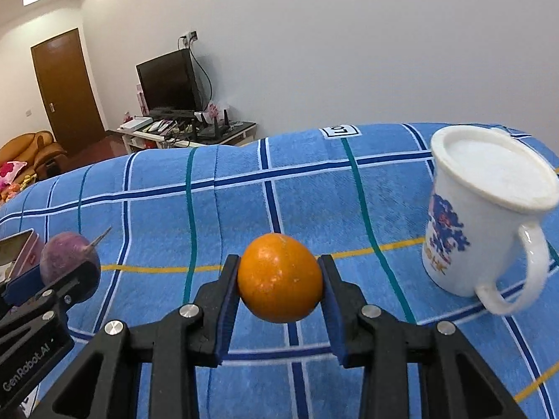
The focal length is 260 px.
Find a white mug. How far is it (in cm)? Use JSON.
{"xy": [494, 192], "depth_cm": 9.2}
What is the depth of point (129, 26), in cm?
180.2
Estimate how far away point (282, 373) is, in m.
0.125
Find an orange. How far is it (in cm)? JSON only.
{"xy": [280, 280], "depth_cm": 9.3}
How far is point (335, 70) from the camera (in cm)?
104.7
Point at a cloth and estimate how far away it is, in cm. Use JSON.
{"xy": [178, 210], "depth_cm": 23.2}
